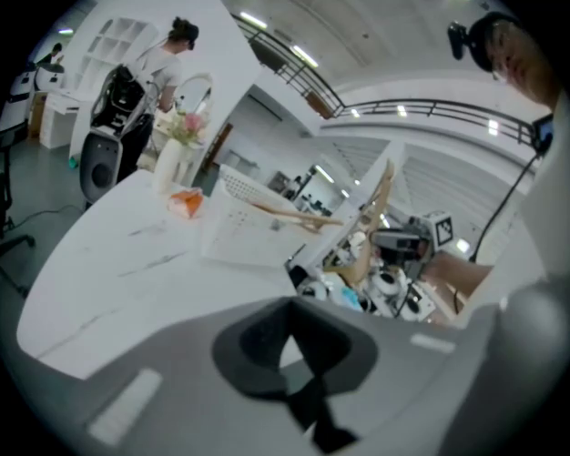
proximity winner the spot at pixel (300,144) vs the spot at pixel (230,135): the spot at pixel (230,135)
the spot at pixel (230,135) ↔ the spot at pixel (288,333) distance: 4.43 m
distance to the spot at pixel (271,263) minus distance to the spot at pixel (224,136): -2.22 m
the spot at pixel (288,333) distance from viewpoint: 0.10 m
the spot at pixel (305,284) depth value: 1.50 m
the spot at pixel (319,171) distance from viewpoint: 4.75 m
